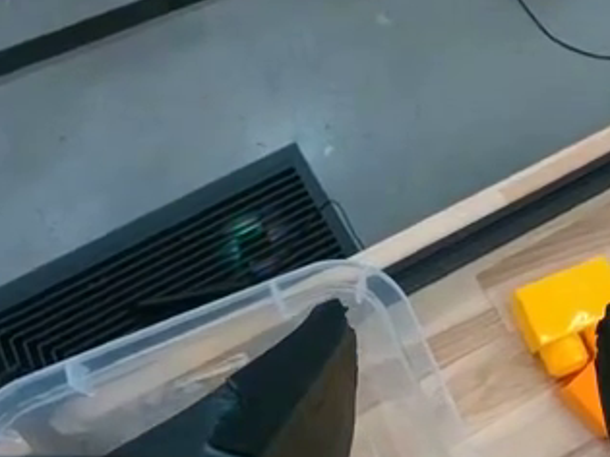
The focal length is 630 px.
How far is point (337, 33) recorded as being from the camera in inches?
60.01

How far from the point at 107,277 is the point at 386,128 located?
79.5 cm

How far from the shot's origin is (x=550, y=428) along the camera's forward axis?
0.37 meters

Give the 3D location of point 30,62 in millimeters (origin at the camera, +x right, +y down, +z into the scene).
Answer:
(-634, -392, 1610)

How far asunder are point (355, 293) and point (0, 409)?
0.15 meters

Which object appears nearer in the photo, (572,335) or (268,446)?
(268,446)

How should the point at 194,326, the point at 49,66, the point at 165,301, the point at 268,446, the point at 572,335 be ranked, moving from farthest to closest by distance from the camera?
1. the point at 49,66
2. the point at 165,301
3. the point at 572,335
4. the point at 194,326
5. the point at 268,446

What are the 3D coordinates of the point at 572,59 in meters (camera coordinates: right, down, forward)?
(0.637, -0.407, 1.407)

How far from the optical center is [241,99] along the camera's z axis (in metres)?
1.49

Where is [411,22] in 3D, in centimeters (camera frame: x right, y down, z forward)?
(26.2, -50.5, 150.7)

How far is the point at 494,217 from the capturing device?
0.41 m

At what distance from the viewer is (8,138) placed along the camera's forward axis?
1540 millimetres

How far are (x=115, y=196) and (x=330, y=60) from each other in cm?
56.9

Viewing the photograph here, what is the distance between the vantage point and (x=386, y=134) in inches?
55.28

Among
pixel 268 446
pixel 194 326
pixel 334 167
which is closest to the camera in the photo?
pixel 268 446

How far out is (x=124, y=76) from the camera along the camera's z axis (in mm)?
1559

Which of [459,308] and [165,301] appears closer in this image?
[459,308]

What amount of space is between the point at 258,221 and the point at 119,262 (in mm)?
169

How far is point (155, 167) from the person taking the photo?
1.46 metres

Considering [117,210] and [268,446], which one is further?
[117,210]

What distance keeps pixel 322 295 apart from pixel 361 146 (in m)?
1.16

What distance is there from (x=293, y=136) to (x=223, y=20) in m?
0.38

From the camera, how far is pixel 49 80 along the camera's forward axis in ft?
5.20
